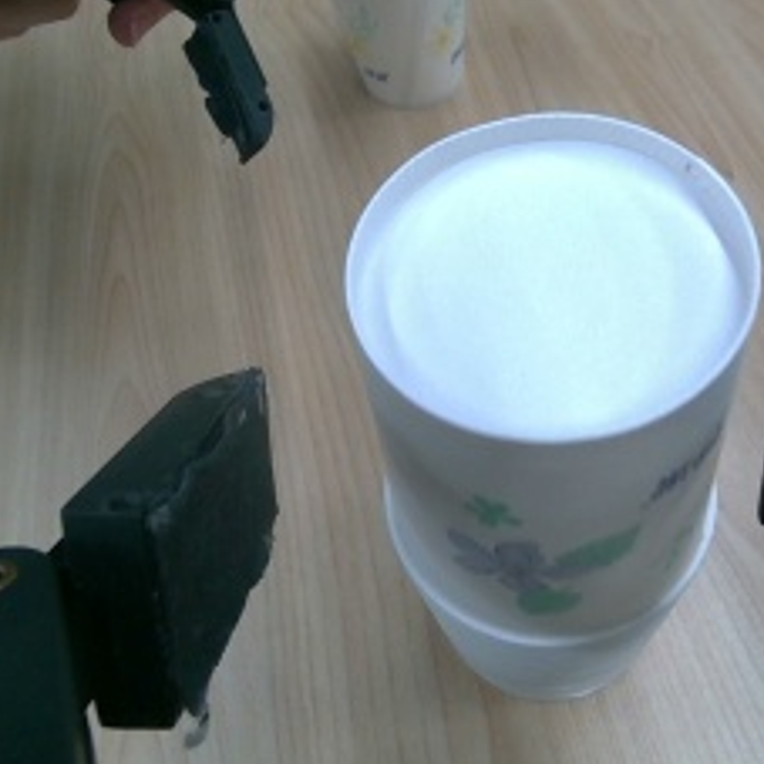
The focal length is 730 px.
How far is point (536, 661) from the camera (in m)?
0.166
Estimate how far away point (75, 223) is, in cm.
36.0
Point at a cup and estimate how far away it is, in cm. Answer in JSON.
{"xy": [553, 254], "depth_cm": 10.9}
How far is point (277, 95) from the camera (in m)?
0.391
